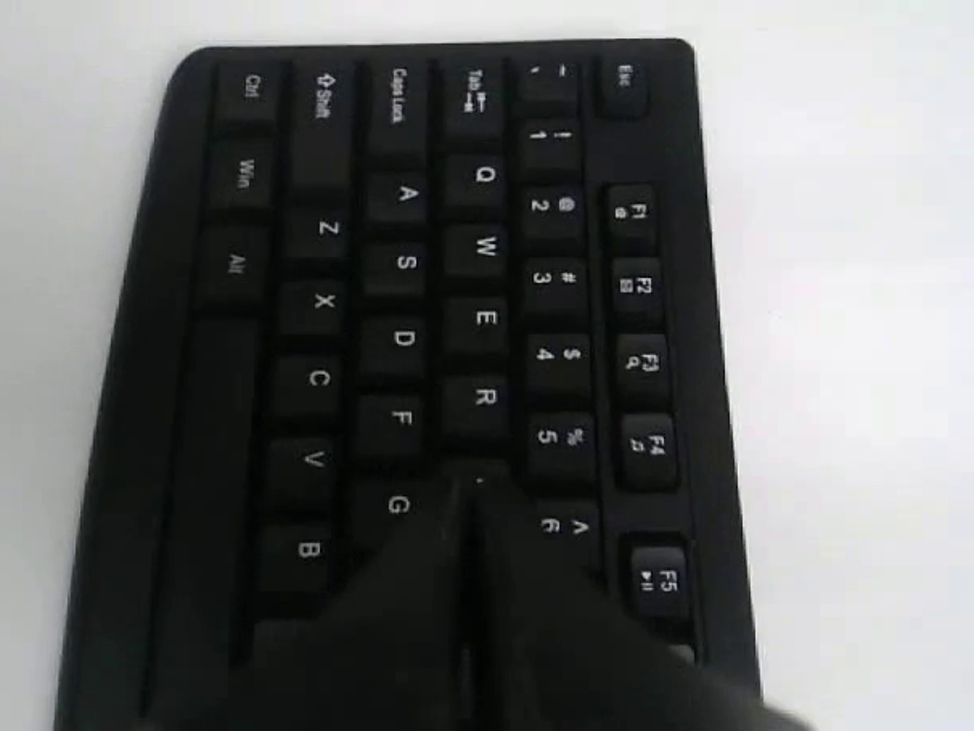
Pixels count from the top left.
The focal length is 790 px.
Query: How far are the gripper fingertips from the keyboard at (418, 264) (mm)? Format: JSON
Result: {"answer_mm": 87}
